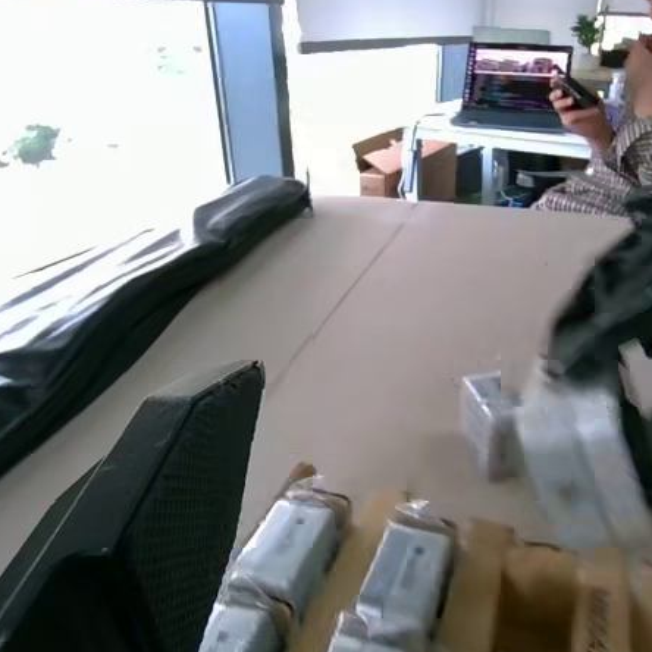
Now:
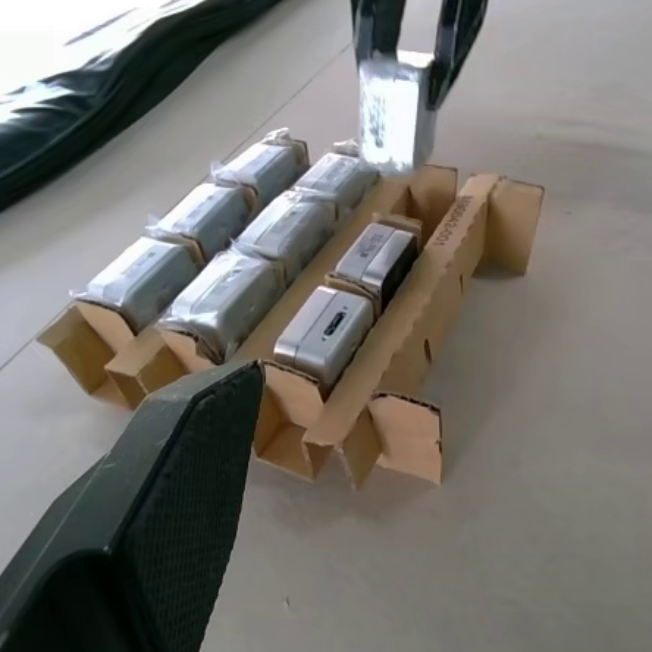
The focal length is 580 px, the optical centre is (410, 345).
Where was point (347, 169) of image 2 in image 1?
[428, 562]
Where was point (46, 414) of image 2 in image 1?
out of view
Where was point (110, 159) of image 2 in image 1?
[49, 471]
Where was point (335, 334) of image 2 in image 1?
out of view
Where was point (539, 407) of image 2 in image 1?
out of view
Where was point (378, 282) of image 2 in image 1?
out of view
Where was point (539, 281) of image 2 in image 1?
out of view
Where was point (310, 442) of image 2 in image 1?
out of view
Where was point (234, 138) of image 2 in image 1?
hidden
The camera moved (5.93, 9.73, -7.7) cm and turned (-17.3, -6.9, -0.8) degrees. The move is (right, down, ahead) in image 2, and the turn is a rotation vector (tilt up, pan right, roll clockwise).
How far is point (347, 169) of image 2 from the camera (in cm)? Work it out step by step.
Match in image 1: (428, 562)
Lens distortion: small
Without the rotation = (428, 562) rotated by (17.3, 6.9, 0.8) degrees = (494, 379)
Parallax in y = 379 − 169 = 210 px
Pixels from centre = 379 − 345 = 34 px
Depth = (focal length × move down − pixels from centre × move ahead) ÷ parallax = (580 × 9.73 − 34 × (-7.7)) ÷ 210 = (5643.4 − (-261.8)) ÷ 210 = 5905.2 ÷ 210 = 28.1 cm
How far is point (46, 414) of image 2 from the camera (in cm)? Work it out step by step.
Match in image 1: out of view, so can't triangulate
Depth by eye ≈ 24.1 cm
